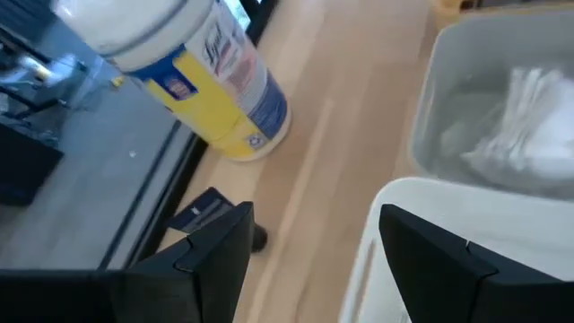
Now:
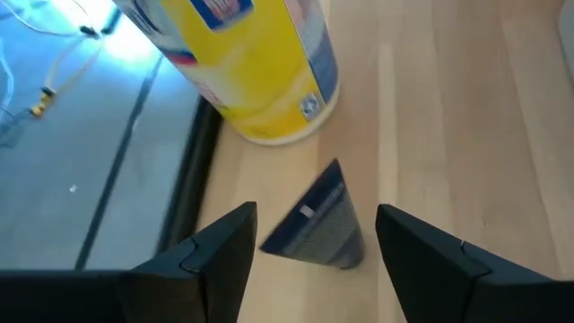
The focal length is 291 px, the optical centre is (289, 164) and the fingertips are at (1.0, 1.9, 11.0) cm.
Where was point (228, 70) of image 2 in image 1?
[191, 118]
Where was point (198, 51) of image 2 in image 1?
[172, 107]
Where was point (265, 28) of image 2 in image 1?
[208, 100]
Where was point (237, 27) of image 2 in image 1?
[190, 99]
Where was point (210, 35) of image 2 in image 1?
[175, 102]
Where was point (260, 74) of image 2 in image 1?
[211, 122]
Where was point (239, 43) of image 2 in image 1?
[193, 107]
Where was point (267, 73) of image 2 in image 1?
[216, 122]
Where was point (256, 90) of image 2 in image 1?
[211, 130]
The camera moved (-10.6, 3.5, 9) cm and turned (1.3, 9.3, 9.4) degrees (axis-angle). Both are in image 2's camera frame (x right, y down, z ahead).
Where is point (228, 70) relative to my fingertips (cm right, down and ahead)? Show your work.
Same point in image 1: (191, 118)
Lens distortion: small
Without the rotation = (191, 118) rotated by (-1.3, -9.3, -9.4) degrees = (129, 143)
Parallax in x = 129 - 228 = -99 px
Pixels from centre = 129 - 289 = -160 px
Depth = (focal length * move right - pixels from centre * move ahead) / parallax = (291 * (-10.6) - (-160) * 9) / (-99) = (-3084.6 - (-1440)) / (-99) = -1644.6 / (-99) = 16.6 cm
Right of the camera = (x - centre x) * depth / focal length = (228 - 289) * 16.6 / 291 = -3.5 cm
Down from the camera = (y - centre y) * depth / focal length = (70 - 164) * 16.6 / 291 = -5.4 cm
From the fingertips = (right, down, depth) - fingertips = (-3.5, -5.4, 16.6) - (1.0, 1.9, 11.0) = (-4.5, -7.3, 5.6) cm
Between the fingers? no
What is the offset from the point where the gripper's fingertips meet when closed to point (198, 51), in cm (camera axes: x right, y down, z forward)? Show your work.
Same point in image 1: (172, 107)
Lens distortion: small
Without the rotation = (172, 107) rotated by (-1.3, -9.3, -9.4) degrees = (105, 135)
Parallax in x = 105 - 198 = -93 px
Pixels from centre = 105 - 289 = -184 px
Depth = (focal length * move right - pixels from centre * move ahead) / parallax = (291 * (-10.6) - (-184) * 9) / (-93) = (-3084.6 - (-1656)) / (-93) = -1428.6 / (-93) = 15.4 cm
Right of the camera = (x - centre x) * depth / focal length = (198 - 289) * 15.4 / 291 = -4.8 cm
Down from the camera = (y - centre y) * depth / focal length = (51 - 164) * 15.4 / 291 = -6.0 cm
From the fingertips = (right, down, depth) - fingertips = (-4.8, -6.0, 15.4) - (1.0, 1.9, 11.0) = (-5.8, -7.9, 4.4) cm
Between the fingers? no
